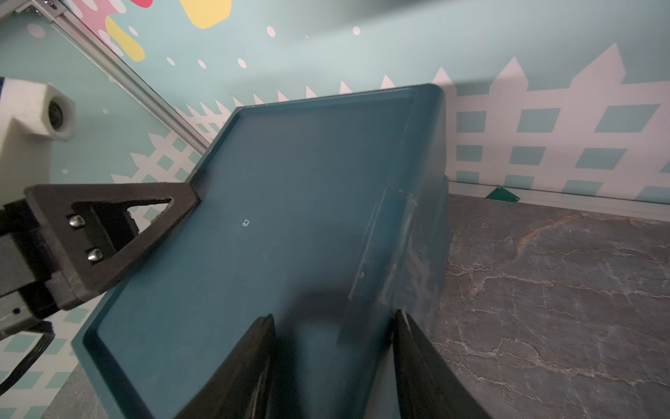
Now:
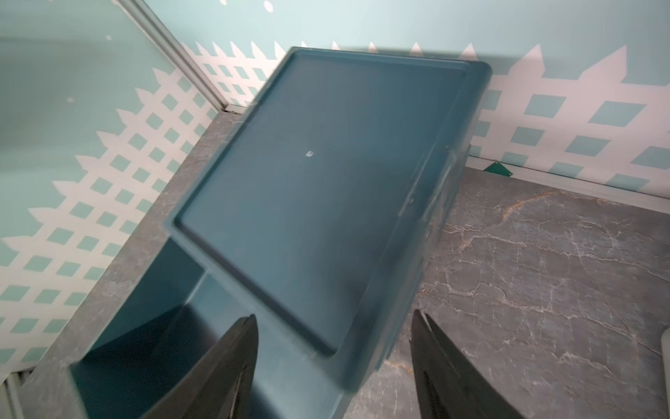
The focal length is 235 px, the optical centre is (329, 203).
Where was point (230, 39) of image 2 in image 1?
[215, 98]
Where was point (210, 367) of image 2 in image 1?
on the gripper
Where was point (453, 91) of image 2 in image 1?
[410, 114]
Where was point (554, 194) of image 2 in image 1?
[574, 218]
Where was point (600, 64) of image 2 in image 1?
[591, 68]
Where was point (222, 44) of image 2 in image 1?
[209, 104]
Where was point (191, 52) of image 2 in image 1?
[184, 114]
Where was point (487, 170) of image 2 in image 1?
[489, 197]
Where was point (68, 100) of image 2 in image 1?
[63, 172]
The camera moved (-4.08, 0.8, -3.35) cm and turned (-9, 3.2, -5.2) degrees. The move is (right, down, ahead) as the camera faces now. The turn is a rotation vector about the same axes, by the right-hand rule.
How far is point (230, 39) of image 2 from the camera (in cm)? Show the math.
Same point in image 1: (215, 98)
Lens distortion: small, but non-square pixels can throw off triangulation
Depth ≈ 45.5 cm
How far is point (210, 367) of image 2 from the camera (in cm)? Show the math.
Same point in image 1: it moves with the camera, so can't triangulate
Depth ≈ 6.7 cm
